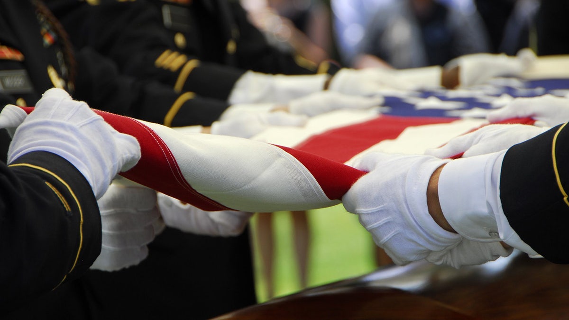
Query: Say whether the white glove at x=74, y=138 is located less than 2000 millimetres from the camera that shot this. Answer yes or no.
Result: yes
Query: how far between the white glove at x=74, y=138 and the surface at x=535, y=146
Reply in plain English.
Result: The estimated distance from the surface at x=535, y=146 to the white glove at x=74, y=138 is 45.1 centimetres.
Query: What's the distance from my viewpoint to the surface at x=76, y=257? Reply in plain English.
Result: From where the picture was taken, the surface at x=76, y=257 is about 86.9 centimetres away.
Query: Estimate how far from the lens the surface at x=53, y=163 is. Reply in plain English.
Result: The camera sees the surface at x=53, y=163 at a depth of 86.7 centimetres.
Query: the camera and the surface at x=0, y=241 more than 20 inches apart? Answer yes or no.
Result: yes
